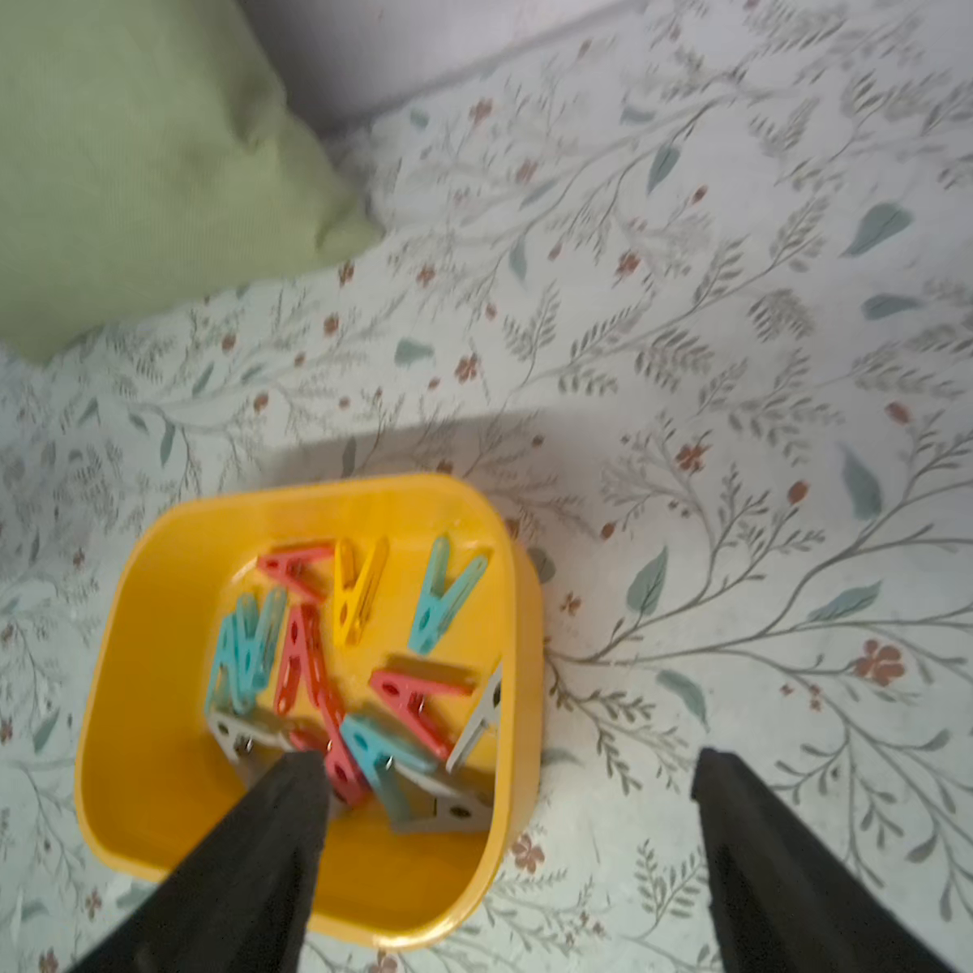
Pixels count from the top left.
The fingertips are 162 mm off the bed.
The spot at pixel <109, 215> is 103 mm above the bed.
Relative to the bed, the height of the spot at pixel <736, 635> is 0 mm.
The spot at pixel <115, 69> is 151 mm above the bed.
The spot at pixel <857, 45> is 0 mm above the bed.
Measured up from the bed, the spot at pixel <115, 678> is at 57 mm.
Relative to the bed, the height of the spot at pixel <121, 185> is 113 mm.
